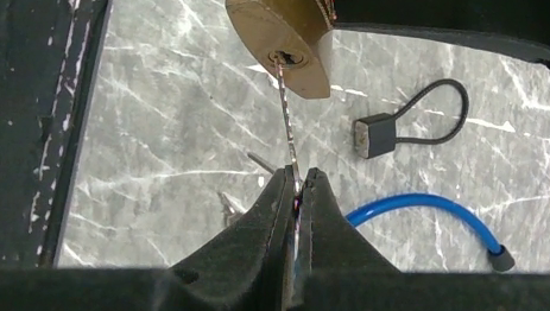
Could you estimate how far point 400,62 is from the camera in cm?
45.0

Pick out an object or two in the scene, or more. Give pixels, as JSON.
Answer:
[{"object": "silver metal key", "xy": [286, 116]}]

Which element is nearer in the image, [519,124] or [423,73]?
[423,73]

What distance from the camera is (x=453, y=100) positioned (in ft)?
1.61

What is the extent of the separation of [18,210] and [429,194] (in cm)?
34.9

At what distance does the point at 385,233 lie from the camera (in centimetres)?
48.7

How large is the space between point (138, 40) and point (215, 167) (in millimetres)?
107

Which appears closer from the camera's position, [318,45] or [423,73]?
[318,45]

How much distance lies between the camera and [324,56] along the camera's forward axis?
0.487 ft

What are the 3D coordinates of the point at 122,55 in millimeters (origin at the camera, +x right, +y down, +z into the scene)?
(-98, -66, 340)

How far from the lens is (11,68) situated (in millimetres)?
312

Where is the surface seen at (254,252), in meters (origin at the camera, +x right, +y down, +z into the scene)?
(-0.003, 0.016, 0.086)

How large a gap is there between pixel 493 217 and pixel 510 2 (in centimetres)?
46.4

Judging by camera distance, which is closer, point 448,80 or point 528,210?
point 448,80

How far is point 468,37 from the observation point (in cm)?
15.0

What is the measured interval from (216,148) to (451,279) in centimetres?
35.7

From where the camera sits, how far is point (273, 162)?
0.41m

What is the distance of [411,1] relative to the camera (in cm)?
15.6
